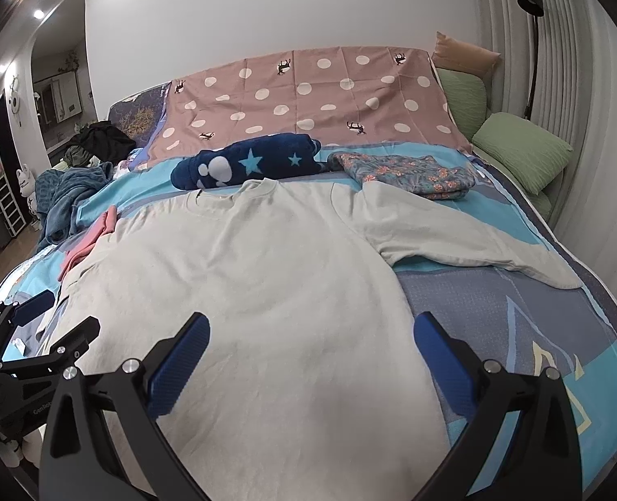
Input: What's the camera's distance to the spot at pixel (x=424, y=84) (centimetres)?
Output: 95 centimetres.
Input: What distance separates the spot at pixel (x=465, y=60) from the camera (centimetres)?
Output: 86 centimetres.
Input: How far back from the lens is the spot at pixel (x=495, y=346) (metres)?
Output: 0.17 metres.
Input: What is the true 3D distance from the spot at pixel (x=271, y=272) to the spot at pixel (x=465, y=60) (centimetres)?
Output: 151 centimetres.
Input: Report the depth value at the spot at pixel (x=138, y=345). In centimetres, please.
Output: 20 centimetres.
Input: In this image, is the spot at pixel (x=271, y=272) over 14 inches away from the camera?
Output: No.
